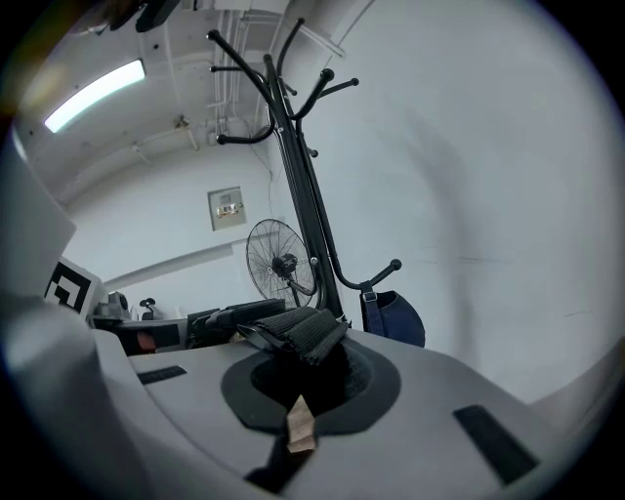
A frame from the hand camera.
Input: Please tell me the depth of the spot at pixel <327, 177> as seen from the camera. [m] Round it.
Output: The range from the camera to the spot at pixel <327, 177> is 0.89 m.
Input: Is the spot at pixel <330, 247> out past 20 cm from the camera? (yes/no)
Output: Yes
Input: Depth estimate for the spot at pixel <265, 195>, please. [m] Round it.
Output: The range from the camera to the spot at pixel <265, 195> is 2.15 m.
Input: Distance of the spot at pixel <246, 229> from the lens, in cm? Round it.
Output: The z-distance from the camera to the spot at pixel <246, 229> is 202 cm.
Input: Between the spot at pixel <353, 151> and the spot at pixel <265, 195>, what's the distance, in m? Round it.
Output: The direct distance between the spot at pixel <353, 151> and the spot at pixel <265, 195> works out to 1.82 m.
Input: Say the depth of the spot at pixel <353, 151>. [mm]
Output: The camera sees the spot at pixel <353, 151> at a depth of 642 mm.
